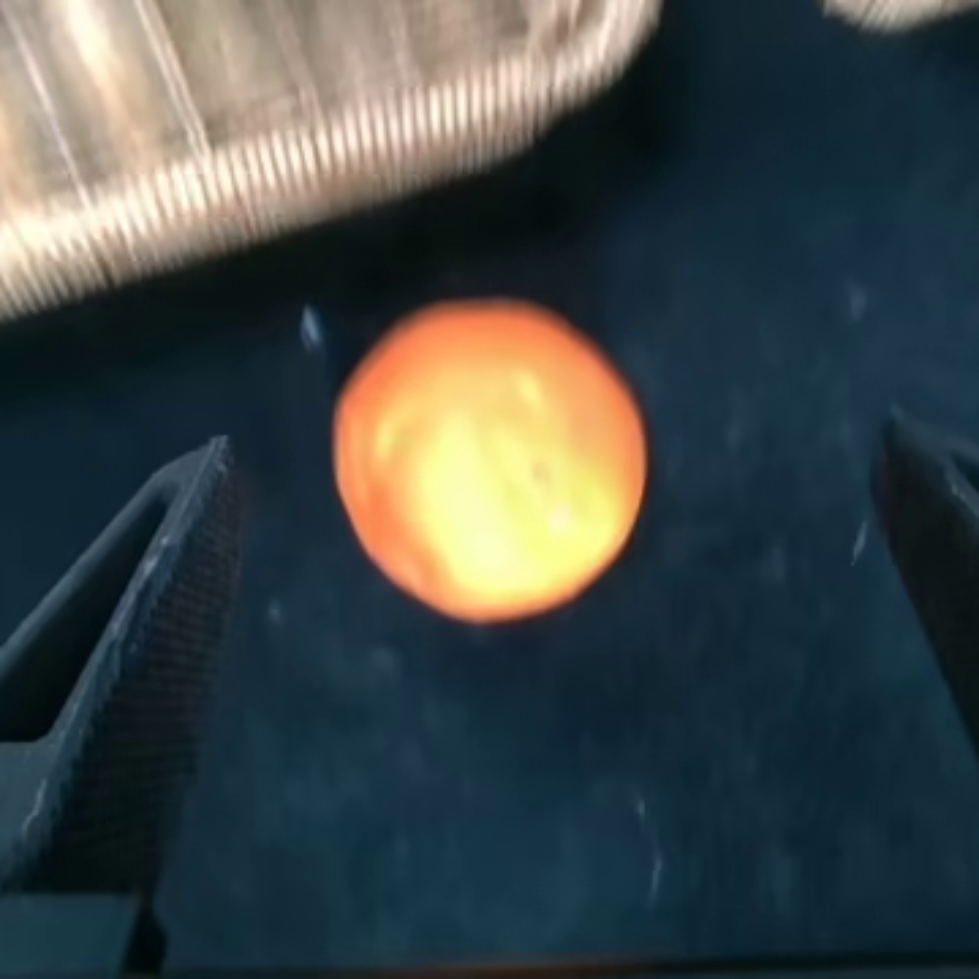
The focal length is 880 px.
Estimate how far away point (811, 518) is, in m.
0.270
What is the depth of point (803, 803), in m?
0.288
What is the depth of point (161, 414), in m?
0.230
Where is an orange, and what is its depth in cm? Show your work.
Location: (488, 420)
Endpoints: (490, 303), (490, 621)
Size in pixels = 621 − 303 = 318 px
True size ≈ 7.0 cm
Distance from the camera = focal length × true size / size in pixels = 880 × 7.0 / 318 = 19.4 cm
